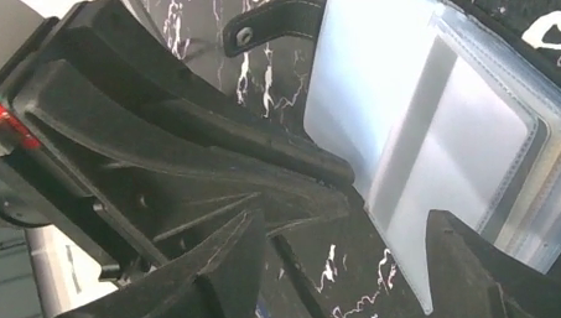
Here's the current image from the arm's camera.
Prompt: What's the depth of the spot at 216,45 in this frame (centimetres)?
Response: About 38.9 centimetres.

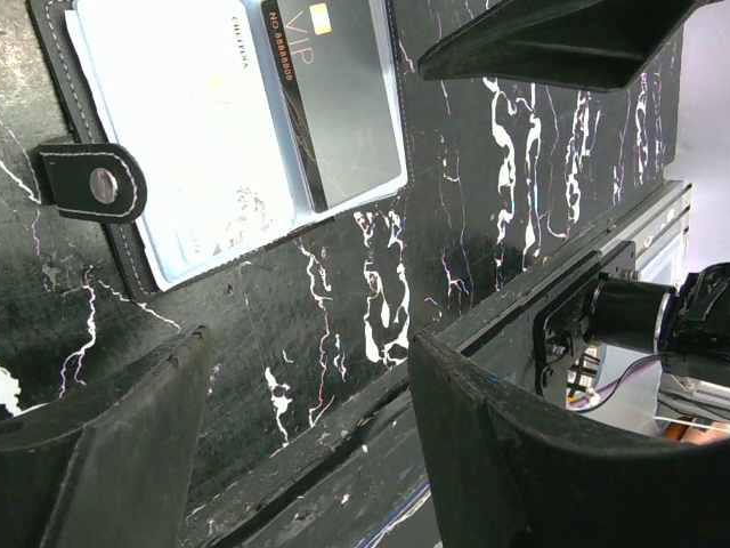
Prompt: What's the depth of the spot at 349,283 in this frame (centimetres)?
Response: About 25.4 centimetres.

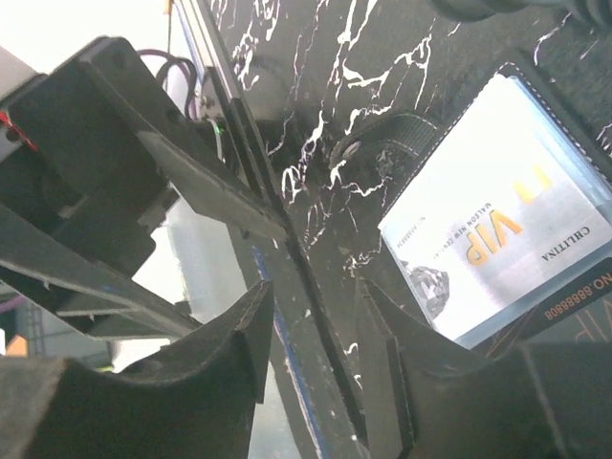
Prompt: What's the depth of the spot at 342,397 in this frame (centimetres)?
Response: About 29.7 centimetres.

